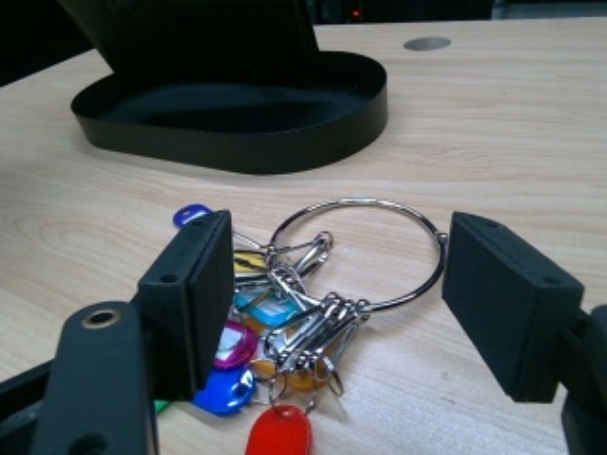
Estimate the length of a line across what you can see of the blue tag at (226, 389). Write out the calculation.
Physical size ≈ 1.7 cm
Edges: (214, 414), (237, 369)
Size in the image = √((237 - 214)² + (414 - 369)²) = 51 px
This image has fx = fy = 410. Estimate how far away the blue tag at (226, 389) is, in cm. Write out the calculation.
Depth = focal length · physical size / size in the image = 410 · 1.7 / 51 = 13.7 cm
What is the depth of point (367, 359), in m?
0.158
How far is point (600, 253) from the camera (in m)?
0.182
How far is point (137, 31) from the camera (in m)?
0.369
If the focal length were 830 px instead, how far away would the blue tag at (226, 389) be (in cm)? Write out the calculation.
Depth = focal length · physical size / size in the image = 830 · 1.7 / 51 = 27.7 cm
